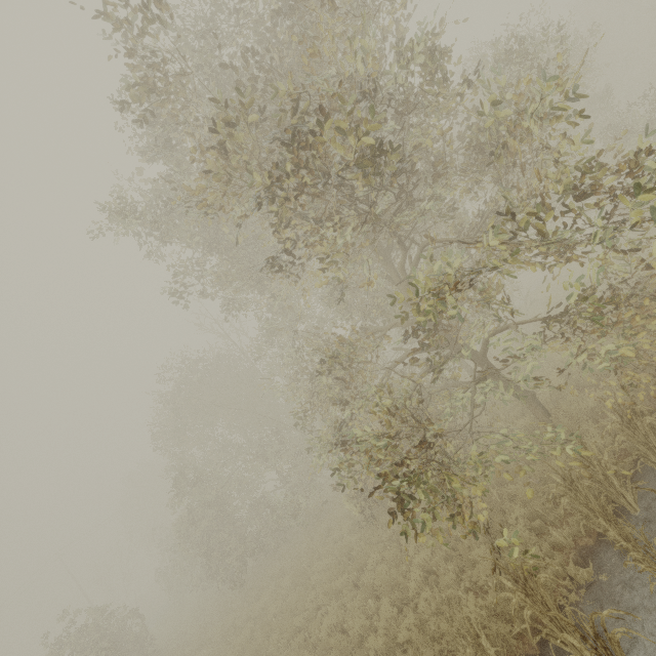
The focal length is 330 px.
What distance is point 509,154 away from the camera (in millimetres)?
5875

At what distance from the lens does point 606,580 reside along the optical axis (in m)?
5.31

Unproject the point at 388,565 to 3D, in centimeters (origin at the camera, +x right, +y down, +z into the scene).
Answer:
(176, 683, 945)

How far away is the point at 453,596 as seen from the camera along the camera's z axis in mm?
6598

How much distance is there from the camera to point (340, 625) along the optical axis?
9164 millimetres

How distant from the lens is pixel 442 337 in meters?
6.51

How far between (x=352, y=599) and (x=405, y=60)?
13.0 m

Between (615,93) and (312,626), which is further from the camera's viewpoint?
(615,93)

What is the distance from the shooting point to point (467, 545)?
24.1 ft

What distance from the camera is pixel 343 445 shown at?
683 cm

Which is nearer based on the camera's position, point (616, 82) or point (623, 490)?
point (623, 490)

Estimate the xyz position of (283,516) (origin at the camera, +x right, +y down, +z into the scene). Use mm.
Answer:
(-2417, 10196, 17781)

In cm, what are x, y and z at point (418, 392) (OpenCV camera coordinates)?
(166, 118, 602)

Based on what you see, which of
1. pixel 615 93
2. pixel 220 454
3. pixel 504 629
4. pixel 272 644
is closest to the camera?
pixel 504 629

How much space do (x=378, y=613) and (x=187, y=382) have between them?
1518 centimetres

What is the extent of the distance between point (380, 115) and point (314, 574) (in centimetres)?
1557

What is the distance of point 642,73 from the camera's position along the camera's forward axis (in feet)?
79.9

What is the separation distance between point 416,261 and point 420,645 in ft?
25.7

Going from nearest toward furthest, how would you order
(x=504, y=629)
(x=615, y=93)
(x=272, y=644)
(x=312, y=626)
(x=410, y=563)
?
(x=504, y=629) → (x=410, y=563) → (x=312, y=626) → (x=272, y=644) → (x=615, y=93)

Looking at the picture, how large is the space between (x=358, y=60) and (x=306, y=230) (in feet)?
7.30

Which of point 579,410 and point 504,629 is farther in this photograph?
point 579,410

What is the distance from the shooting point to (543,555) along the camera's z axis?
621cm
